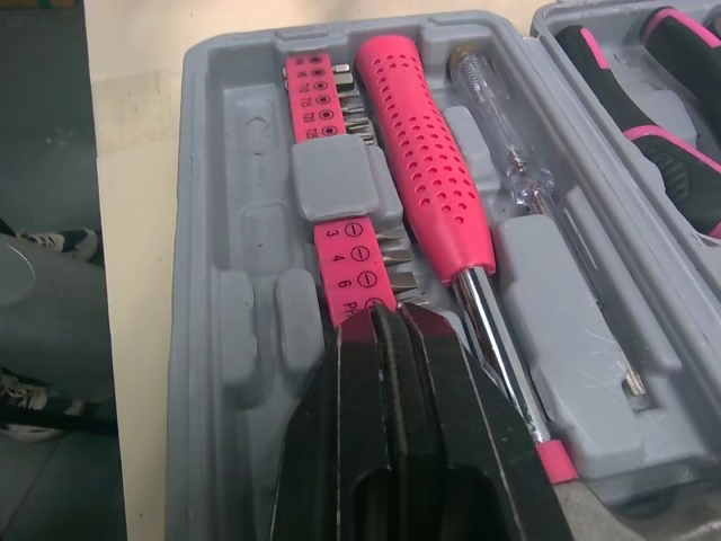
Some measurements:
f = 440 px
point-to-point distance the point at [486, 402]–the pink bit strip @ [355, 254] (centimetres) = 5.9
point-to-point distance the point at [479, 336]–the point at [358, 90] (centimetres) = 10.2
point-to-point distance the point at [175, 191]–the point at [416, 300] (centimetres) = 8.8
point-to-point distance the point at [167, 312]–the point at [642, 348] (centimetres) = 12.3
